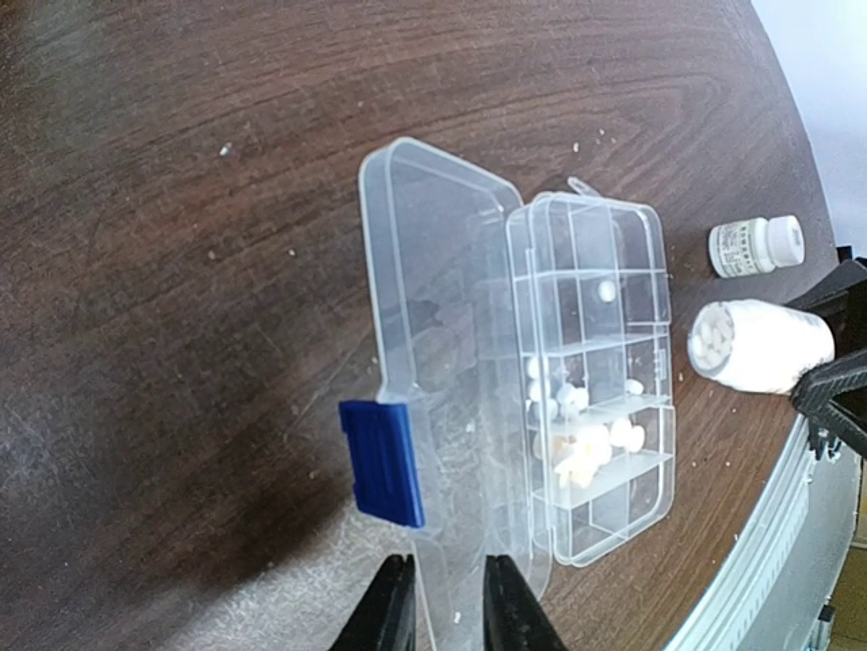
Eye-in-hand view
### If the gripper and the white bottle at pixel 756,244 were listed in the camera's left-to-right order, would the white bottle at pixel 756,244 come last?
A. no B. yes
B

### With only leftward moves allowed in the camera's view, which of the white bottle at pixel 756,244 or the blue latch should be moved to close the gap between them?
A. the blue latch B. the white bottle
B

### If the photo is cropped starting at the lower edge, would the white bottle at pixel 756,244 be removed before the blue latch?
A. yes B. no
B

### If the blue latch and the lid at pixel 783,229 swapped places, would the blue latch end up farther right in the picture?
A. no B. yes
B

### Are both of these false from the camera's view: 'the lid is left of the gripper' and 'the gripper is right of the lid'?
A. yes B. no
A

